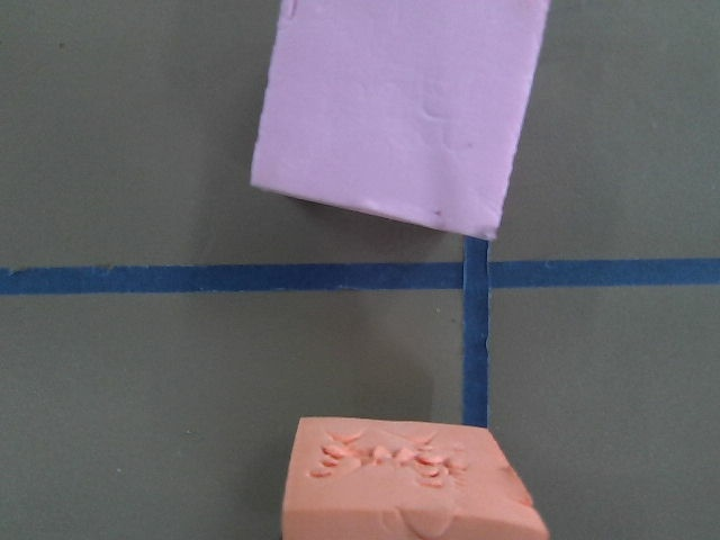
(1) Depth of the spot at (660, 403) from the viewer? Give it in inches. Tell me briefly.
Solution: That's 7.8 inches.
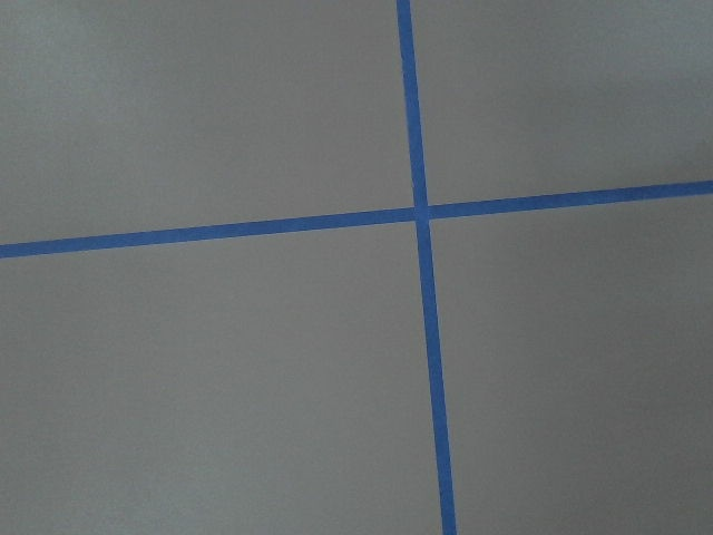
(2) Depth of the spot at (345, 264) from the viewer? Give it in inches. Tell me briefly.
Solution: That's 14.1 inches.
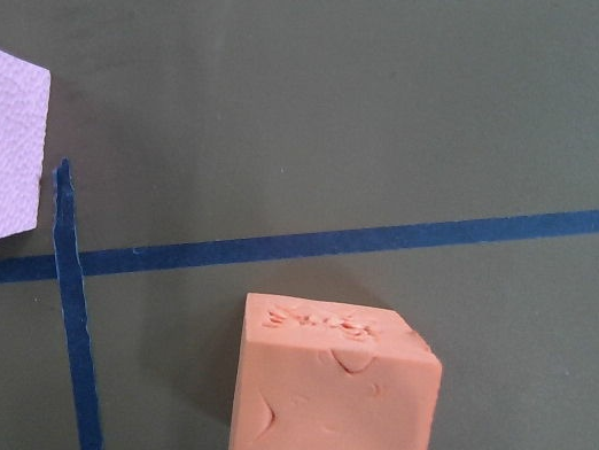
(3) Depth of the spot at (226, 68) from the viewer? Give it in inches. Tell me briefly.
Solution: That's 8.1 inches.
